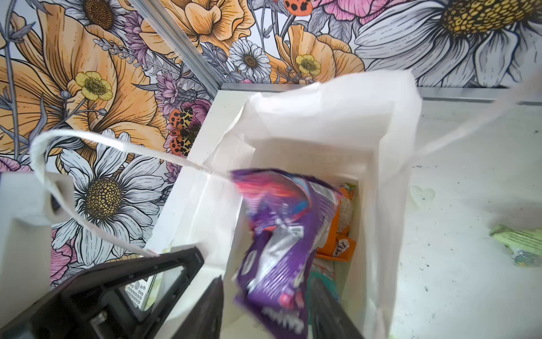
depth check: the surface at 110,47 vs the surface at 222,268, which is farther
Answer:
The surface at 110,47
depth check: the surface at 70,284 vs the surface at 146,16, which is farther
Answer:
The surface at 146,16
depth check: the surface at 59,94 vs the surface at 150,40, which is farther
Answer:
The surface at 150,40
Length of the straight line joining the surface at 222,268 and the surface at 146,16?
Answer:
23.8 inches
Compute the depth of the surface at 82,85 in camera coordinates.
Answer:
16.3 inches
